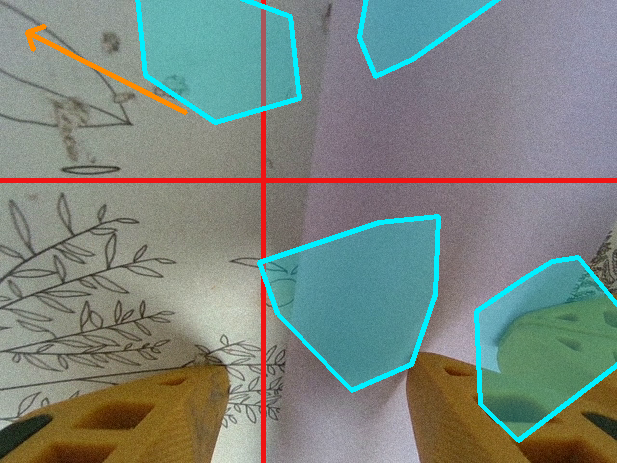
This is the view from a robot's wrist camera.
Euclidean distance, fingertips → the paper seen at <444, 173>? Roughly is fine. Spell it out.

Fifty-six millimetres.

